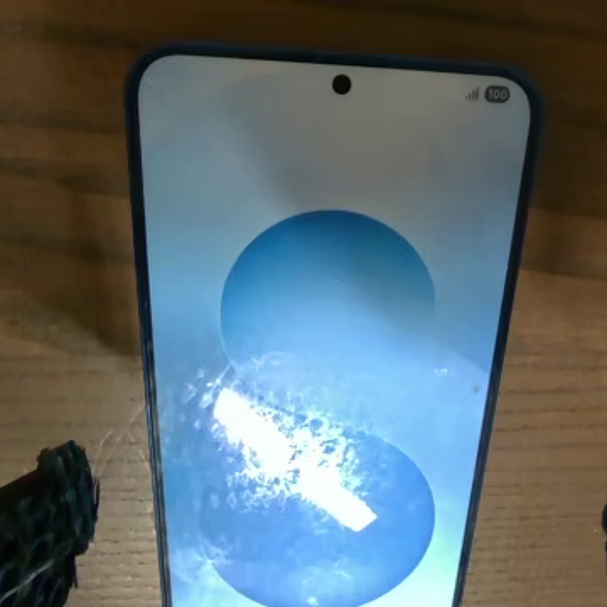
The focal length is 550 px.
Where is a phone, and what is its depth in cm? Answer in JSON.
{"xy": [333, 167], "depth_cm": 10.2}
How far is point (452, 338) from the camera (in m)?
0.115
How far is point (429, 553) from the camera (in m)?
0.134
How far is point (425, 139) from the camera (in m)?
0.102
